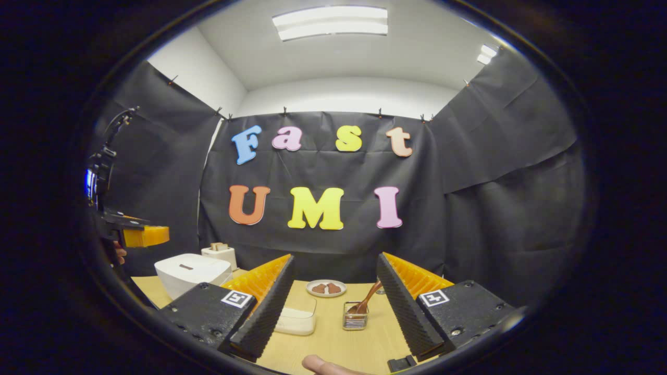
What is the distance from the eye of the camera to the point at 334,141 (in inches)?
49.74

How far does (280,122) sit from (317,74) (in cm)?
151.5

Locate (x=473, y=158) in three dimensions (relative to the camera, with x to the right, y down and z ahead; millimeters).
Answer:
(885, -230, 768)

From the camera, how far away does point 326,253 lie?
38.27 inches

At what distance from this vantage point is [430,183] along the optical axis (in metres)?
1.076

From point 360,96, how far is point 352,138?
1055 millimetres

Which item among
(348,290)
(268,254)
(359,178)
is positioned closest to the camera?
(348,290)

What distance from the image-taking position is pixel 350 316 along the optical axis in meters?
0.367

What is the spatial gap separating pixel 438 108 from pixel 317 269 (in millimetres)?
2544

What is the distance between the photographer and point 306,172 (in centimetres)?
116.5

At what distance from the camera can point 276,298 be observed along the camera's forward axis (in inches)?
3.49

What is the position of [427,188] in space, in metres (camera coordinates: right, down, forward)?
(0.665, -0.014, 1.072)

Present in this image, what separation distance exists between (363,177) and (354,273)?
72.9cm

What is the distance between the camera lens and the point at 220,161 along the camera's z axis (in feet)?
3.641

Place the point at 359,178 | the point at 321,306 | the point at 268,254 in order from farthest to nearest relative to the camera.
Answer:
1. the point at 359,178
2. the point at 268,254
3. the point at 321,306

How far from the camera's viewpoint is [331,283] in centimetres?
79.7

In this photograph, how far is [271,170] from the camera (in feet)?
3.795

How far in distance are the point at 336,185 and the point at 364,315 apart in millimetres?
912

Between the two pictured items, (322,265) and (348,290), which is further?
(322,265)

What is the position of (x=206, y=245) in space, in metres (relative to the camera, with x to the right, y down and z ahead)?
(-0.929, 0.451, 0.895)

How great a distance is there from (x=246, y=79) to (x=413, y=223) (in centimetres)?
310.5

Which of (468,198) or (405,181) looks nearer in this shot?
(468,198)

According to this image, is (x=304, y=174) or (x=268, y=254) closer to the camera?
(x=268, y=254)
